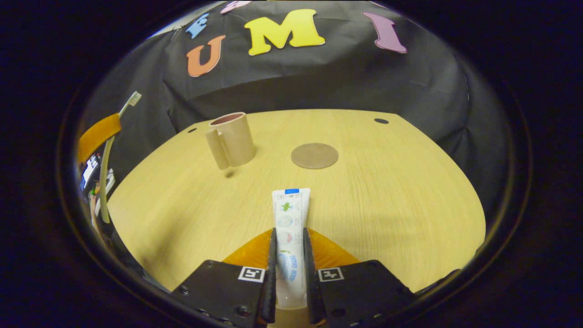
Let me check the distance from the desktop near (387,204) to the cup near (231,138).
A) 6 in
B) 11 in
B
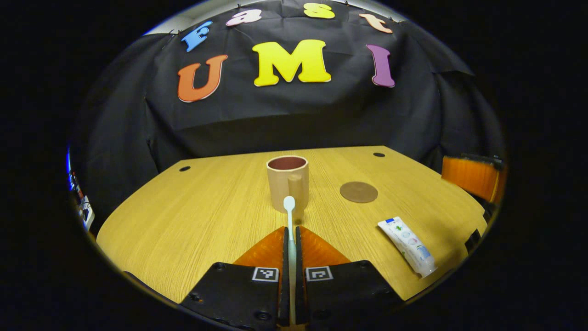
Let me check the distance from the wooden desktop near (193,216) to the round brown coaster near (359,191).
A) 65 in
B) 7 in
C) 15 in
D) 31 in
C
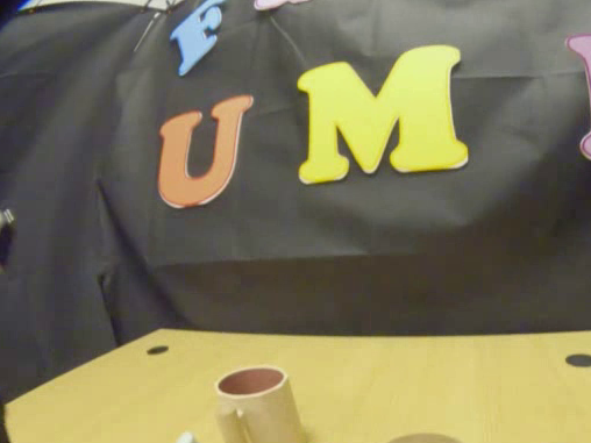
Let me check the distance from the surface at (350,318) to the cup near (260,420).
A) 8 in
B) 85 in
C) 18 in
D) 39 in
C
